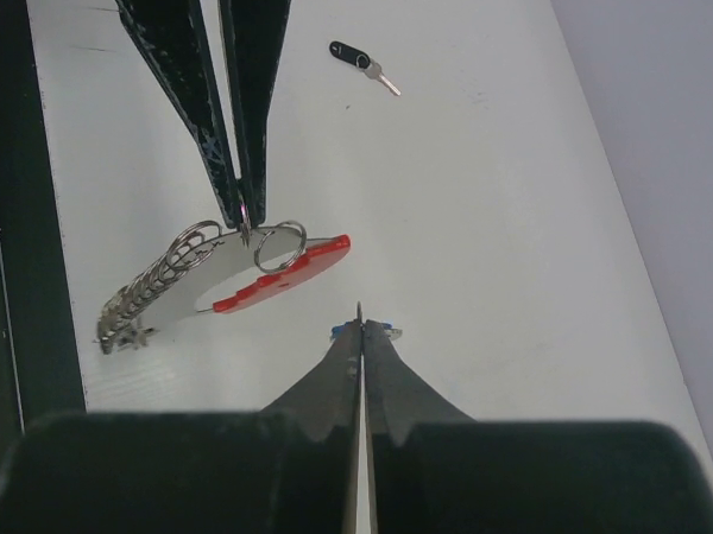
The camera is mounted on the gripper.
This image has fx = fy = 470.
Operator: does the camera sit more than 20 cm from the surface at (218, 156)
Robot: no
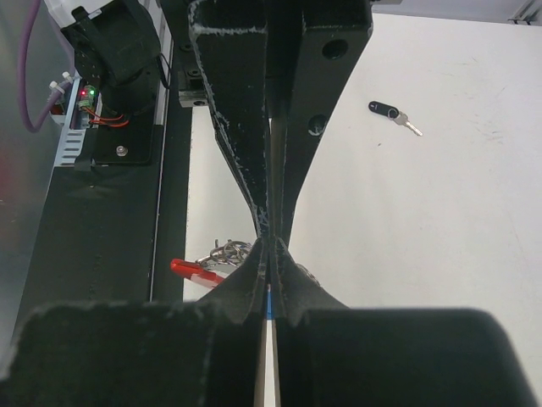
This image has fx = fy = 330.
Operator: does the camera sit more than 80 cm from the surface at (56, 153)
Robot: no
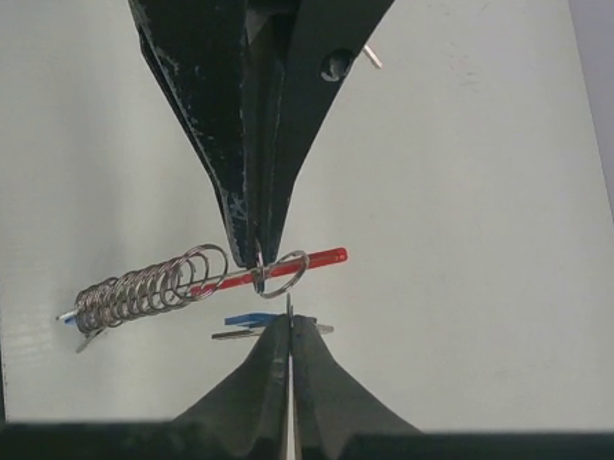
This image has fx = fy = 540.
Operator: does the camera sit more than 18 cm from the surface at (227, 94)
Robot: no
